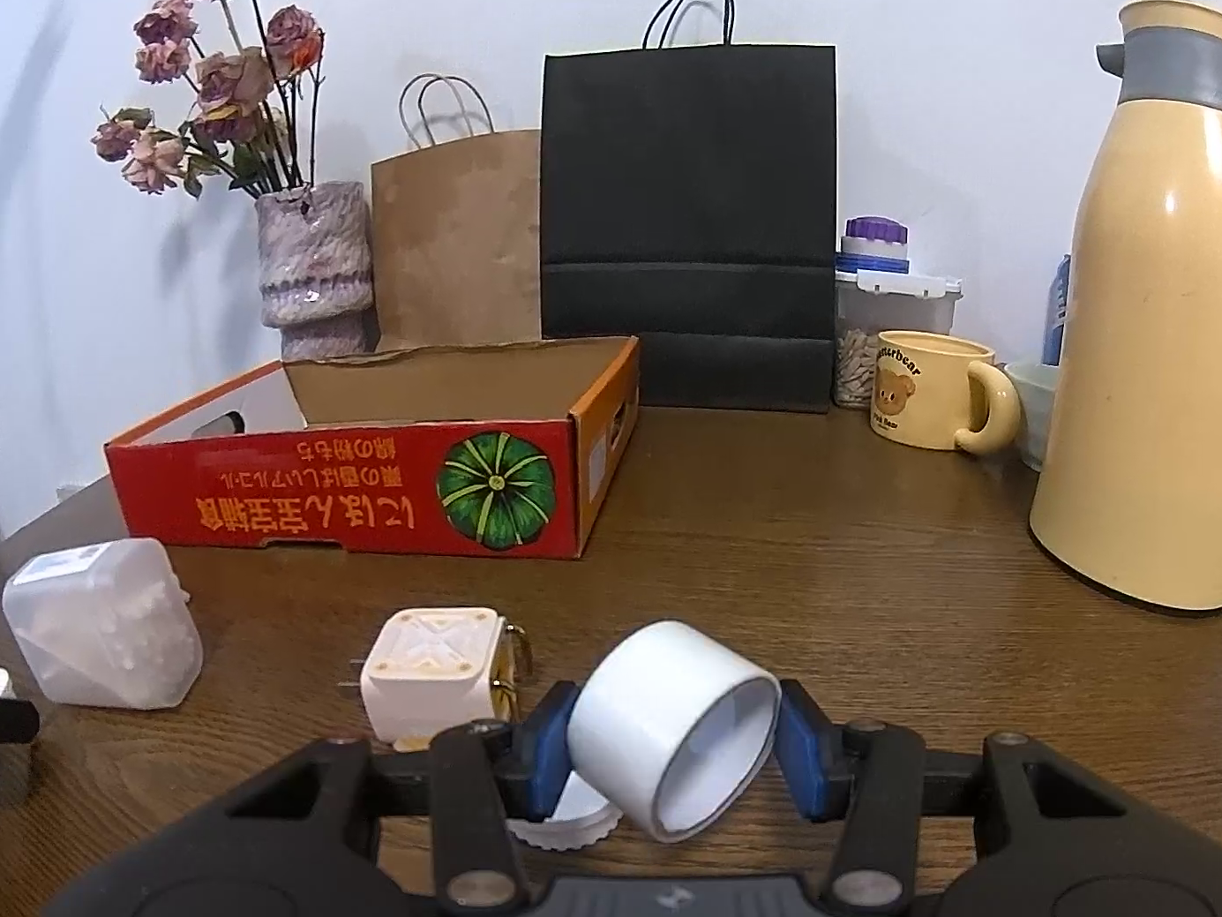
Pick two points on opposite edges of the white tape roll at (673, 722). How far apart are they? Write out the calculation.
Actual size ~ 3.7 cm
Opposite edges: (610, 799), (734, 653)
Size in the image = sqrt((734 - 610)**2 + (799 - 653)**2) = 192 px
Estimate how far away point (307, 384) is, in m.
0.507
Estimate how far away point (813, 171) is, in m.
0.464
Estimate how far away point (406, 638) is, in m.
0.200
